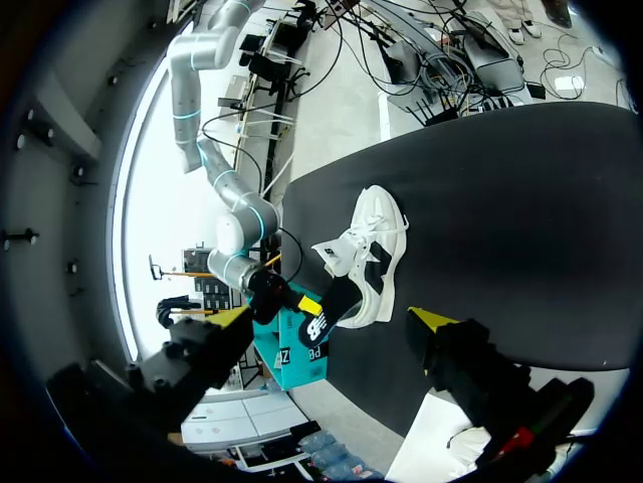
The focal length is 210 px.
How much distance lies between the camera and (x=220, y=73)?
262.1cm

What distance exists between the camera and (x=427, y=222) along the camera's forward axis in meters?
0.35

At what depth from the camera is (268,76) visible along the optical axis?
243.8 cm

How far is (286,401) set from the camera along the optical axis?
103.05 inches

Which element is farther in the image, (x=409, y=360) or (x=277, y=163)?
(x=277, y=163)

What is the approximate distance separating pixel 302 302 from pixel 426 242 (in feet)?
0.86

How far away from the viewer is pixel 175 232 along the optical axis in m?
2.57

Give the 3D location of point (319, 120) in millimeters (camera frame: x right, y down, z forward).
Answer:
(-75, -1350, 2197)

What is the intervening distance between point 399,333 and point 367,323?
0.07 m

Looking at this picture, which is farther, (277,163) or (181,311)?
(277,163)

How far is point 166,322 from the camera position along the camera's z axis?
6.119ft

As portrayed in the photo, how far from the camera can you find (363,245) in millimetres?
376

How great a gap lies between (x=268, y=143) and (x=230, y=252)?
3.45m

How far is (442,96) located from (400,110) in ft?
1.36

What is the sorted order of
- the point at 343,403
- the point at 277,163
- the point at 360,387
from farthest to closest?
the point at 277,163 > the point at 343,403 > the point at 360,387

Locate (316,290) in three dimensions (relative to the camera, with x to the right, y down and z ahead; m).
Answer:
(-0.030, 0.170, 0.660)

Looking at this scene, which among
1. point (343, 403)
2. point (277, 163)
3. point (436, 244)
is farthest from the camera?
point (277, 163)

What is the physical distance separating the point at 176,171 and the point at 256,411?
3851mm

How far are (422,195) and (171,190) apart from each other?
10.975 ft

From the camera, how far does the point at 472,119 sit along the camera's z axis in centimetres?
25.9

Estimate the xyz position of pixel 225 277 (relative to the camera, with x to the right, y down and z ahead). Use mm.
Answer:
(-258, 103, 491)

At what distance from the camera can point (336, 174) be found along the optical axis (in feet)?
1.95

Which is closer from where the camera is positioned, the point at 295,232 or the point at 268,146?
the point at 295,232
